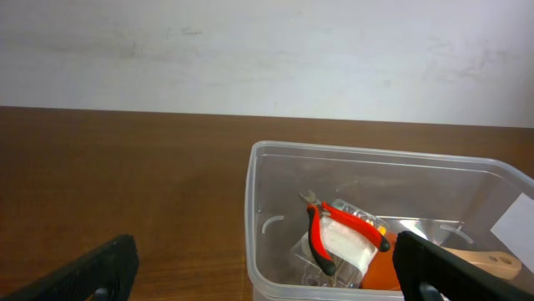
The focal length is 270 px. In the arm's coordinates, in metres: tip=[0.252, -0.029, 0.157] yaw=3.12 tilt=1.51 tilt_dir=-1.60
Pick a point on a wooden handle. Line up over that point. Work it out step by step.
Wooden handle: at (488, 263)
Going straight down, the gripper lands: below the image
Gap right in the image ≈ 0.254 m
Gap up in the image ≈ 0.125 m
Image right, in the arm's axes = (cos(yaw), sin(yaw)) = (cos(3.12), sin(3.12)) = (-1.000, 0.022)
Image up, in the arm's axes = (-sin(yaw), cos(yaw)) = (-0.022, -1.000)
Move = gap right × image right + gap up × image up = 0.254 × (-1.000, 0.022) + 0.125 × (-0.022, -1.000) = (-0.257, -0.119) m
Target = tip + move = (0.252, -0.029) + (-0.257, -0.119) = (-0.005, -0.148) m
Length of the move = √((-0.257)² + (-0.119)²) = 0.283 m
Lined up before moving (within 0.02 m)? 0.283 ≥ 0.02, so no
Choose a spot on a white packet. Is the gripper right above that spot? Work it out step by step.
White packet: at (346, 243)
Going straight down, the gripper lands: below the image
Gap right in the image ≈ 0.095 m
Gap up in the image ≈ 0.125 m
Image right, in the arm's axes = (cos(yaw), sin(yaw)) = (cos(3.12), sin(3.12)) = (-1.000, 0.022)
Image up, in the arm's axes = (-sin(yaw), cos(yaw)) = (-0.022, -1.000)
Move = gap right × image right + gap up × image up = 0.095 × (-1.000, 0.022) + 0.125 × (-0.022, -1.000) = (-0.098, -0.123) m
Target = tip + move = (0.252, -0.029) + (-0.098, -0.123) = (0.154, -0.152) m
Length of the move = √((-0.098)² + (-0.123)²) = 0.157 m
Lined up (within 0.02 m)? 0.157 ≥ 0.02, so no
